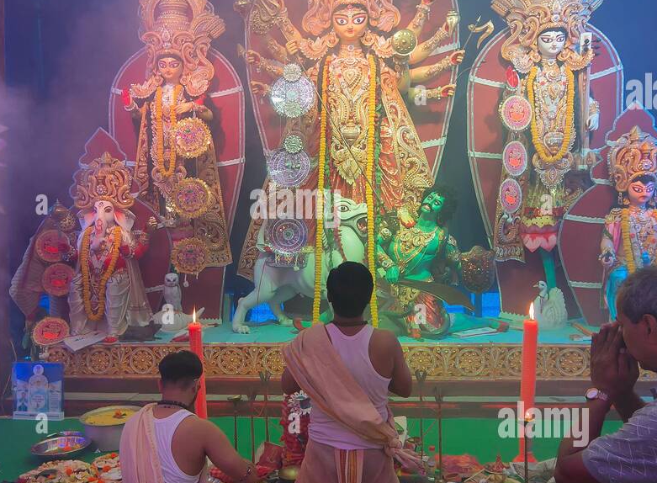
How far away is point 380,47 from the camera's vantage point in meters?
4.98

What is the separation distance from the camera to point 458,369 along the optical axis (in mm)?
4711

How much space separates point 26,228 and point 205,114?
5.95 ft

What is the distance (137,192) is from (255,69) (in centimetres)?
149

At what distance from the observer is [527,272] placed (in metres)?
5.20

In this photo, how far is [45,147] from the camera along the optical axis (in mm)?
4852

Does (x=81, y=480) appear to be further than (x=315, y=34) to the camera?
No

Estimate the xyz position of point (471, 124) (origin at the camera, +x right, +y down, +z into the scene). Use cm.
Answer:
(125, -102, 520)

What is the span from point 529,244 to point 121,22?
155 inches

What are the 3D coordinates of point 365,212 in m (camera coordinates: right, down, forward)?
(0.31, -0.25, 5.01)

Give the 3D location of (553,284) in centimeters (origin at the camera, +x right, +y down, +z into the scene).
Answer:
(193, 37, 513)

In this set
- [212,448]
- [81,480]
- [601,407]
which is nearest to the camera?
[601,407]

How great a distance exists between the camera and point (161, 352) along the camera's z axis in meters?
4.70

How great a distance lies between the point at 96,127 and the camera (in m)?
4.94

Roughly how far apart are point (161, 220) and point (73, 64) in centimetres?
152

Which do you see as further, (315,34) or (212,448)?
(315,34)

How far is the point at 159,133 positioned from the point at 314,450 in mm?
3205

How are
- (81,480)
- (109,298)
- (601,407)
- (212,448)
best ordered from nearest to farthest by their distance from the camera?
(601,407) → (212,448) → (81,480) → (109,298)

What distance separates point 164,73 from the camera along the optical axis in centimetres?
488

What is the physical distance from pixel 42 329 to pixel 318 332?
310 cm

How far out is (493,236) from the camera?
514 cm

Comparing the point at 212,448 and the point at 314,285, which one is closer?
the point at 212,448

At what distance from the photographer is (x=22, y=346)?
4797 mm
